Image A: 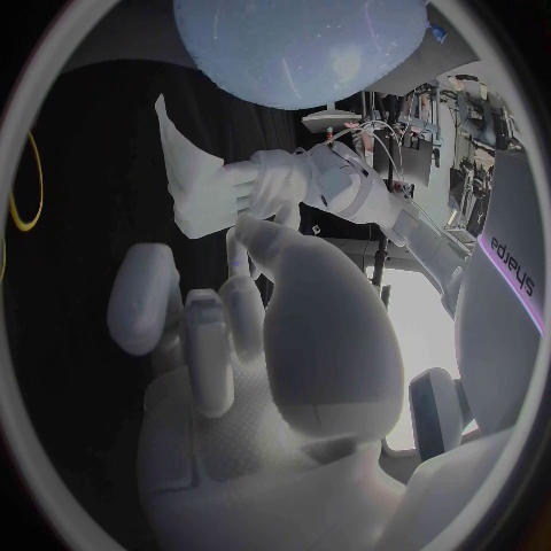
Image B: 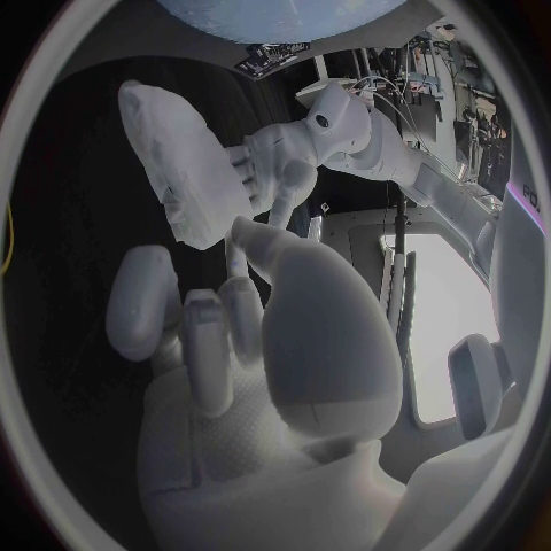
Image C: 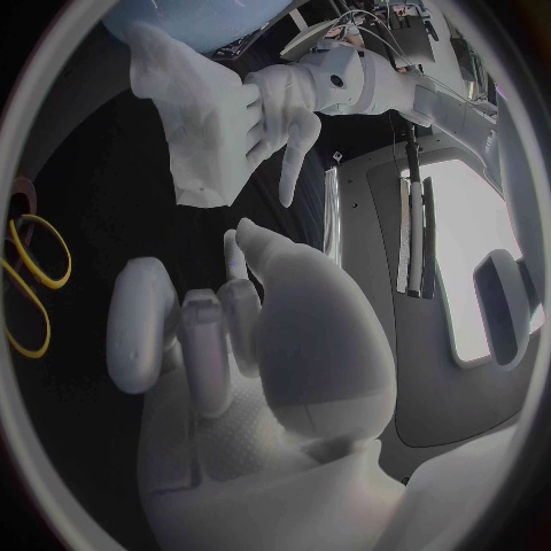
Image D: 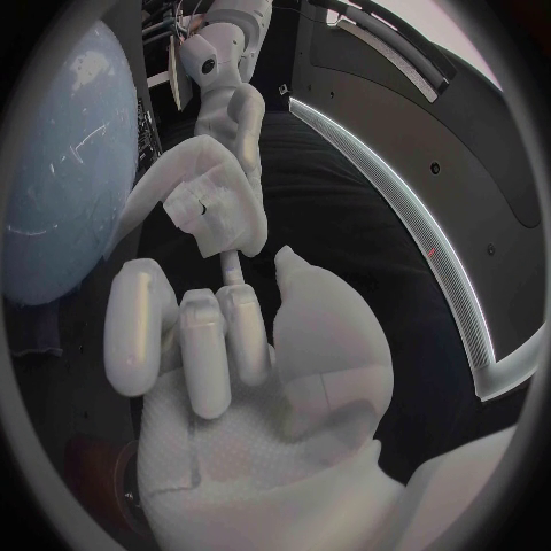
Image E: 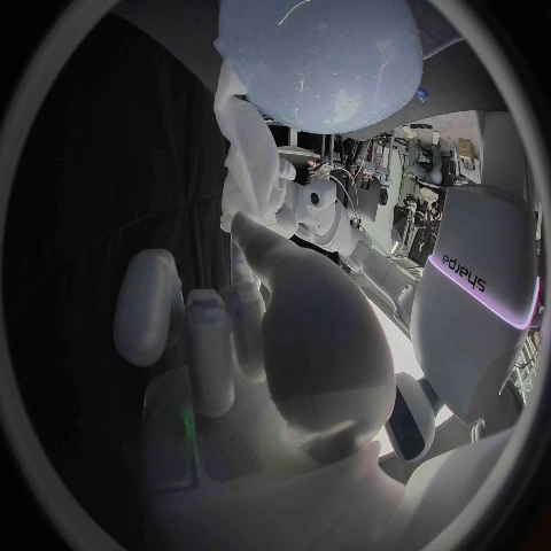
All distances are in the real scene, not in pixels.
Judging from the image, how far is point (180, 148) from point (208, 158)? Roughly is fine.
That's roughly 31 cm.
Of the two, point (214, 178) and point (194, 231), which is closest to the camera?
Point (194, 231), it seems.
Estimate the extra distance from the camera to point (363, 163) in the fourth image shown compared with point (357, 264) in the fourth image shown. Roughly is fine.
It's 43 cm farther away.
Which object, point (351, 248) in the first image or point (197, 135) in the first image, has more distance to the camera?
Point (351, 248) in the first image.
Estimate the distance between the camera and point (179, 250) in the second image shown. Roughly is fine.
I'd estimate 52 cm.
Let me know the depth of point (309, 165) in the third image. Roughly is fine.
About 176 cm.
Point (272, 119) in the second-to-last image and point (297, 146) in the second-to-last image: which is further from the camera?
point (272, 119) in the second-to-last image
